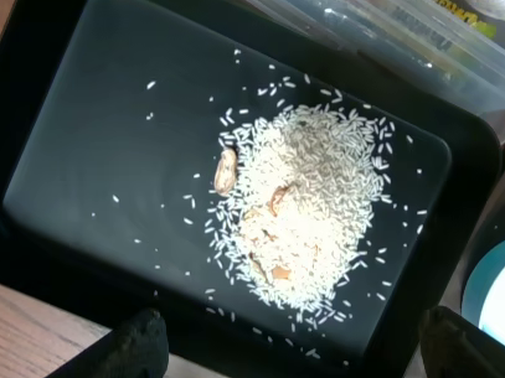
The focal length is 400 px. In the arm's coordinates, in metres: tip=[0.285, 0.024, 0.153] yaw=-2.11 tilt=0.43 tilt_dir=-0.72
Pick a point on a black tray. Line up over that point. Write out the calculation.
Black tray: at (41, 264)
Spot straight below the gripper: (269, 232)
Gap right in the image ≈ -0.138 m
Gap up in the image ≈ -0.021 m
Image right, in the arm's axes = (cos(yaw), sin(yaw)) = (cos(-2.11), sin(-2.11)) = (-0.513, -0.858)
Image up, in the arm's axes = (-sin(yaw), cos(yaw)) = (0.858, -0.513)
Move = gap right · image right + gap up · image up = -0.138 · (-0.513, -0.858) + (-0.021) · (0.858, -0.513) = (0.053, 0.129) m
New position = tip + move = (0.285, 0.024) + (0.053, 0.129) = (0.338, 0.153) m
Distance to move = √(0.053² + 0.129²) = 0.139 m
Lined up to begin with (within 0.02 m)? 0.139 ≥ 0.02, so no
